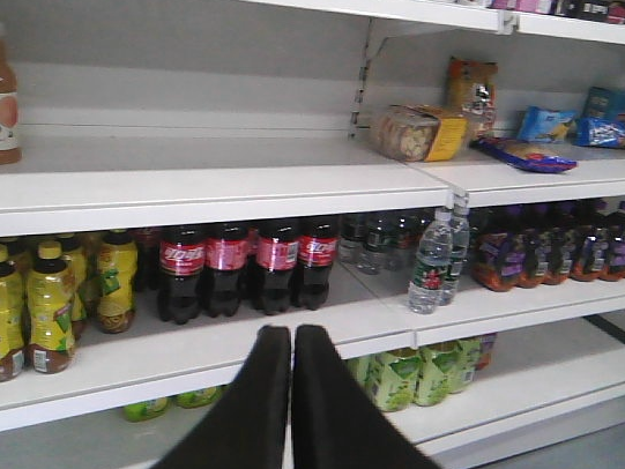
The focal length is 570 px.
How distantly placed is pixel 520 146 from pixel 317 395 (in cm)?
126.6

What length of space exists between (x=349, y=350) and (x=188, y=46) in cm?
63.2

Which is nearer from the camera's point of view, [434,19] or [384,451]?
[384,451]

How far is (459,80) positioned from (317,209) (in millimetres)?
610

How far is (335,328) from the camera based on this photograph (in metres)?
1.090

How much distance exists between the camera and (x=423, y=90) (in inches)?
52.23

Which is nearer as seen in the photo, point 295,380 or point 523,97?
point 295,380

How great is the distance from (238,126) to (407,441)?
109.9 cm

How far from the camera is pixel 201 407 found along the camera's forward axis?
1.195 m

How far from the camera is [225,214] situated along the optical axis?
812 mm

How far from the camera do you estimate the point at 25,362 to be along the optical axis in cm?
84.1

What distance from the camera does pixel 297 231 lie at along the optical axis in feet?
3.451

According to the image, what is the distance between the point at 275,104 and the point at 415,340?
21.72 inches

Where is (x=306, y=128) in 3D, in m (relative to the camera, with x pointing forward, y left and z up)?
(1.207, 0.013, 0.224)

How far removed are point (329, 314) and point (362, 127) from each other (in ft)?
1.403

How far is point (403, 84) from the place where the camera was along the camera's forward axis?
1.296 meters

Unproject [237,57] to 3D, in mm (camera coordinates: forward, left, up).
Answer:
(1089, 144, 341)

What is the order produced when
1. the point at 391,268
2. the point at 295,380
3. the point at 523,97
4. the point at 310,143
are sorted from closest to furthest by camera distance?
the point at 295,380 < the point at 310,143 < the point at 391,268 < the point at 523,97

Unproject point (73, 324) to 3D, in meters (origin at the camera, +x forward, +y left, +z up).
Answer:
(0.893, 0.376, -0.141)

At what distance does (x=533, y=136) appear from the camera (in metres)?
1.454

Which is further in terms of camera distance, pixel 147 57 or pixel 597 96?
pixel 597 96

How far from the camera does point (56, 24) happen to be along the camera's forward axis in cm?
84.4

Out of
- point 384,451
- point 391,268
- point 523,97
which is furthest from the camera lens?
point 523,97
